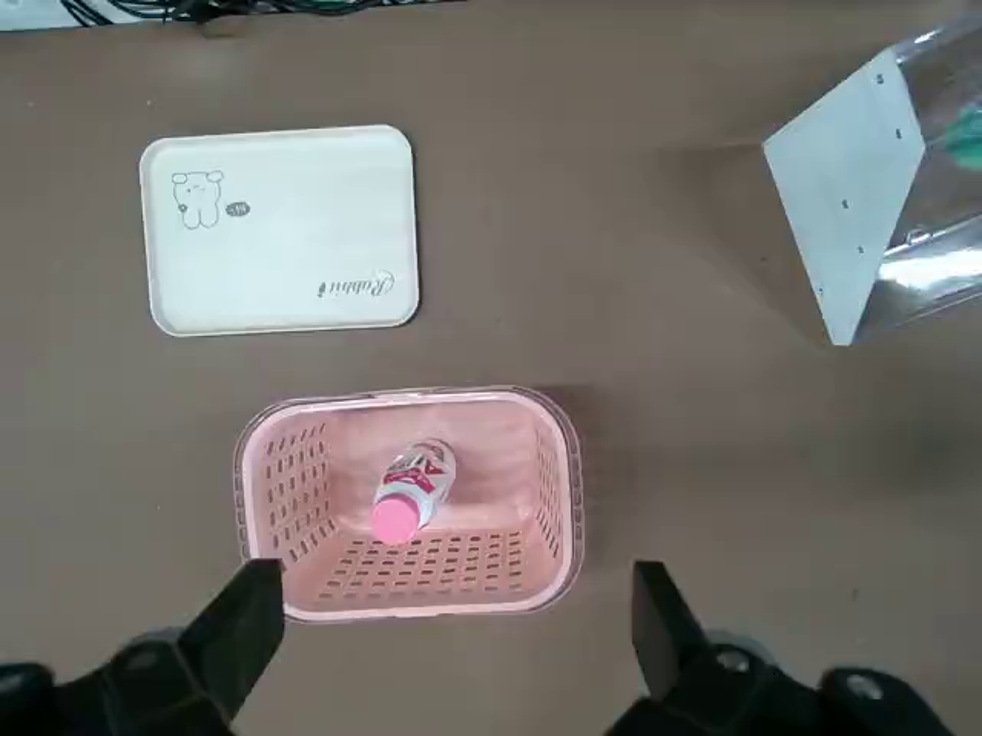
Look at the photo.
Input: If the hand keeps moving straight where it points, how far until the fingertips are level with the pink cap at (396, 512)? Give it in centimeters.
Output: 31.0 centimeters
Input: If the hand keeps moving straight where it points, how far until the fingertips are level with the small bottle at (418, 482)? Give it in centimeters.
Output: 35.5 centimeters
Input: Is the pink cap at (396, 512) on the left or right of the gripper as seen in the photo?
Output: Left
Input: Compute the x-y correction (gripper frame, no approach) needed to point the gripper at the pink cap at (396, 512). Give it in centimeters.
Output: Left 7.5 centimeters; down 9.9 centimeters
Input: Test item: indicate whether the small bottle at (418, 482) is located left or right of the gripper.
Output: Left
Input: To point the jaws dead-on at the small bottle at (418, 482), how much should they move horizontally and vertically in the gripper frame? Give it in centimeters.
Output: Left 6.4 centimeters; down 8.7 centimeters
